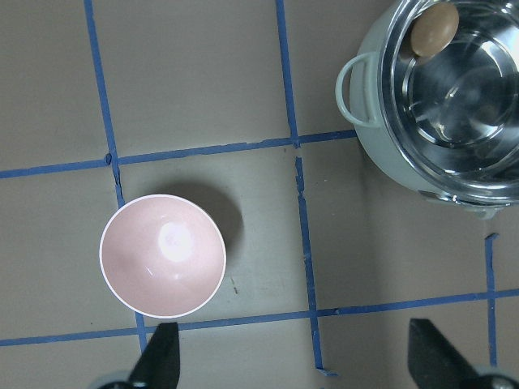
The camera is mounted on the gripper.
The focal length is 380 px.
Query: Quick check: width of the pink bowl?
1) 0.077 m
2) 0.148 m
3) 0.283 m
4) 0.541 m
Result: 2) 0.148 m
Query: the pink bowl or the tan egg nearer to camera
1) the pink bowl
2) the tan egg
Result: 2) the tan egg
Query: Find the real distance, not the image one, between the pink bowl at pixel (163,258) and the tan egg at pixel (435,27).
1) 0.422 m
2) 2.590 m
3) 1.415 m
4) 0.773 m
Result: 1) 0.422 m
